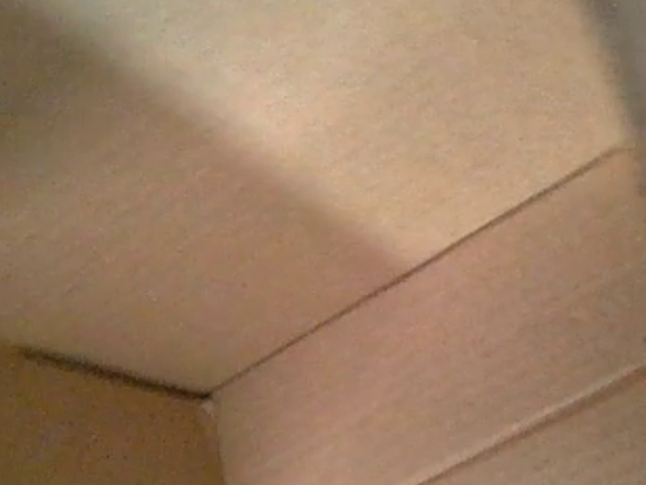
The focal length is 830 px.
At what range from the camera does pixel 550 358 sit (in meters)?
0.170

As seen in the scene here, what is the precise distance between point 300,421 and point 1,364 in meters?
0.069

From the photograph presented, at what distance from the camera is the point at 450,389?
0.181 meters

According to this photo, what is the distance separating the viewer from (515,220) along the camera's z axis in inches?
7.35

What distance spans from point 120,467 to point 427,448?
6.6 cm

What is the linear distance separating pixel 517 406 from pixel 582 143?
0.189ft

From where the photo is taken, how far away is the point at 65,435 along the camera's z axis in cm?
17.0

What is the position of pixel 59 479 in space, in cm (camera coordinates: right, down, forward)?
(-5.1, 4.6, 16.3)

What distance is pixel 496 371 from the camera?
6.92 inches

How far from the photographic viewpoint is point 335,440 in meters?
0.193

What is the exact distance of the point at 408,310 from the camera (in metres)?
0.194

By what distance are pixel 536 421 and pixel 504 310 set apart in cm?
2.6

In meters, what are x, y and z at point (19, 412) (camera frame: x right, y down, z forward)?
(-0.057, 0.033, 0.163)

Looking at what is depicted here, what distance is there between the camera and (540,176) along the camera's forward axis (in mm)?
179

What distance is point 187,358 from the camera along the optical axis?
0.652 feet

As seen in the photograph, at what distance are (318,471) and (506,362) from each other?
0.052 m

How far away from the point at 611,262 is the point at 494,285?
0.027 m

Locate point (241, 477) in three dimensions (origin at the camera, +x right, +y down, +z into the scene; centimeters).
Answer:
(-2.0, 5.8, 20.4)
